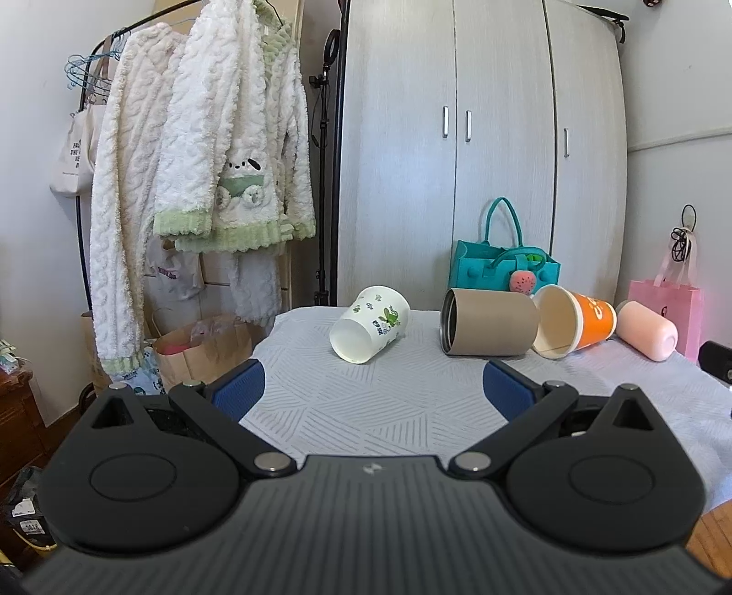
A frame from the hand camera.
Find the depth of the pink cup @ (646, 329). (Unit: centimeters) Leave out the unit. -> 35.0
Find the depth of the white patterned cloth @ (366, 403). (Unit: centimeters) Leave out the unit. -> 27.7
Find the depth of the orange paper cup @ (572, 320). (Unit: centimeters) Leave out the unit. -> 34.1
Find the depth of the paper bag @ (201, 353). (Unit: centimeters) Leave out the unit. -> 83.8
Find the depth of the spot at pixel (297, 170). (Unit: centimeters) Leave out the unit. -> 88.8
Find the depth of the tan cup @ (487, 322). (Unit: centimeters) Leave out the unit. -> 34.2
